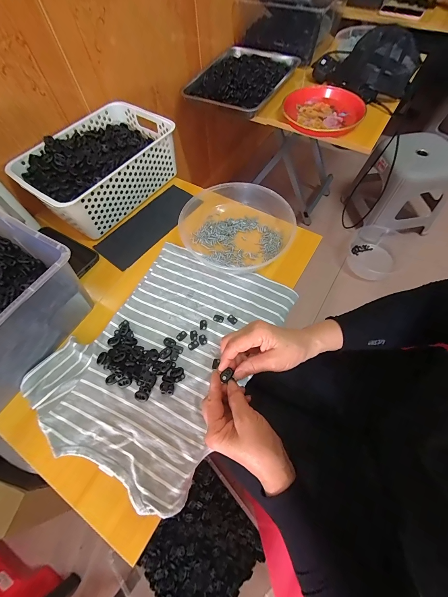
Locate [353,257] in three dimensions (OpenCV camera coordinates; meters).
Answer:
(0.560, -0.177, 1.126)

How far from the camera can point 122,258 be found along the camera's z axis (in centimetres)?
79.5

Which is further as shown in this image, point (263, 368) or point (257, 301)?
point (257, 301)

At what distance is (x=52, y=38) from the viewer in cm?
50.1

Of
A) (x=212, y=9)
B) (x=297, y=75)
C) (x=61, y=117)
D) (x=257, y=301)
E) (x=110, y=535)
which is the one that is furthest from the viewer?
(x=297, y=75)

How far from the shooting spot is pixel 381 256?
114.2 centimetres

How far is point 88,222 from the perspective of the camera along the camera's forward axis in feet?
1.696

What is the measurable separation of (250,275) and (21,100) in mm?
551

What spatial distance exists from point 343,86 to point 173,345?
91.5 centimetres

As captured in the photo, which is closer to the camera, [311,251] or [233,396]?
[233,396]

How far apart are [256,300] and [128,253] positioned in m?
0.497

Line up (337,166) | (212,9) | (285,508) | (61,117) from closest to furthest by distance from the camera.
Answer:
(285,508) < (61,117) < (212,9) < (337,166)

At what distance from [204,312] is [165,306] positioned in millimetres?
74

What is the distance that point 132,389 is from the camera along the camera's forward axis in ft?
1.349

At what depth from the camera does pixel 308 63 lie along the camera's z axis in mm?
905

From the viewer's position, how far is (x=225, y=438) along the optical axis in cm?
30.0

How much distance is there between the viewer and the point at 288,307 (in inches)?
18.63

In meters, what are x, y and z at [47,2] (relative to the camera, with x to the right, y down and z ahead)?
(-0.318, -0.535, 0.469)

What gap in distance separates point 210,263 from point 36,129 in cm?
45.6

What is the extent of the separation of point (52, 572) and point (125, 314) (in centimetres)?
79.0

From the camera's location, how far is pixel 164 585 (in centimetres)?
62.7

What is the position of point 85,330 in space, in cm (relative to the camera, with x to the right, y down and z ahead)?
(-24.2, 5.7, 45.4)
